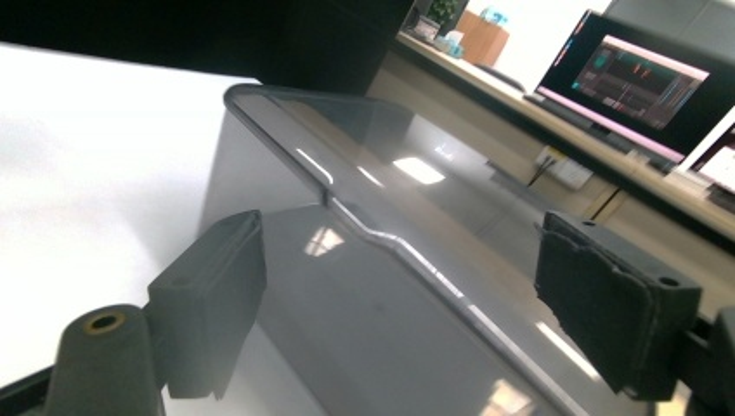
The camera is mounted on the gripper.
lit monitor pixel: (650, 78)
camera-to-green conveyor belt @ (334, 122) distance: not in view
